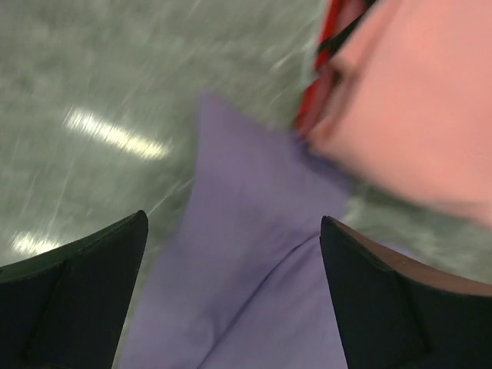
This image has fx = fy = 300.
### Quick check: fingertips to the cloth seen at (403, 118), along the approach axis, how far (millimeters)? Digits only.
99

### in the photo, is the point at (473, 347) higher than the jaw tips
no

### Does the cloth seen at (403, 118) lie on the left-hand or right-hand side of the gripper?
right

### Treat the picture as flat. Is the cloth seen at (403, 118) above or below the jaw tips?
above

